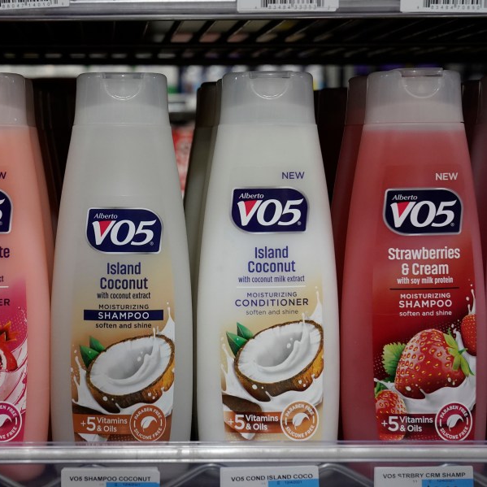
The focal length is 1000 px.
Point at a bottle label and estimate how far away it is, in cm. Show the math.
Pixel: (271, 322)
Endpoints: (271, 188), (274, 439)
Size in the image = sqrt((274 - 271)**2 + (439 - 188)**2) = 251 px
True size ~ 14.1 cm
Depth = focal length * true size / size in the image = 1000 * 14.1 / 251 = 56.2 cm
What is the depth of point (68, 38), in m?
0.731
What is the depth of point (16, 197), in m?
0.568
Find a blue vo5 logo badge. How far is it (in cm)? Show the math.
Pixel: (423, 211)
Endpoints: (384, 209), (461, 213)
Size in the image = sqrt((461 - 384)**2 + (213 - 209)**2) = 77 px
True size ~ 4.3 cm
Depth = focal length * true size / size in the image = 1000 * 4.3 / 77 = 55.8 cm
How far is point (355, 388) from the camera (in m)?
0.574
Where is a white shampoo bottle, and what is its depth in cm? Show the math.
Pixel: (267, 270)
Endpoints: (267, 71), (267, 439)
Size in the image = 439 - 71 = 368 px
True size ~ 20.7 cm
Depth = focal length * true size / size in the image = 1000 * 20.7 / 368 = 56.2 cm
